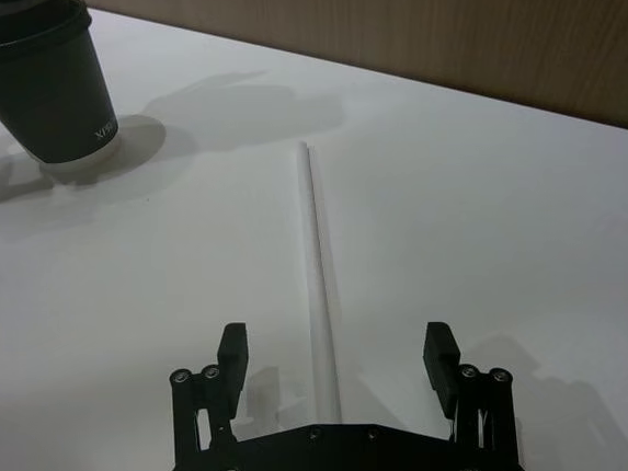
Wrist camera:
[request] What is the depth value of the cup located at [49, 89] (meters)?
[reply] 0.260 m
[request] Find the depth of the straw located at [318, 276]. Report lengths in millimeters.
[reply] 229 mm
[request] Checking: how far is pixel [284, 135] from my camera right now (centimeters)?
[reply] 32.4 cm
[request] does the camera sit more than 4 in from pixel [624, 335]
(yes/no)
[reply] Yes
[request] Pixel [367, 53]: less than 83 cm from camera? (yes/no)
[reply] Yes
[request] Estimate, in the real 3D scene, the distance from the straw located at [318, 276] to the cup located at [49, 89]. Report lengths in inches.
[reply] 7.9 in
